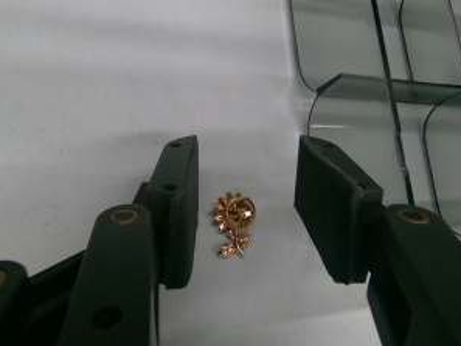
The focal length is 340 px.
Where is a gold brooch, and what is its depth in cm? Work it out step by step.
Position in the image: (233, 224)
Opposite edges: (234, 193), (234, 253)
Apparent size = 253 - 193 = 60 px
Physical size: about 2.1 cm
Distance from the camera = focal length * physical size / apparent size = 340 * 2.1 / 60 = 11.9 cm
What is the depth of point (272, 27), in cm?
14.2
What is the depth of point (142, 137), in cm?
11.5
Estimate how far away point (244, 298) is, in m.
0.115
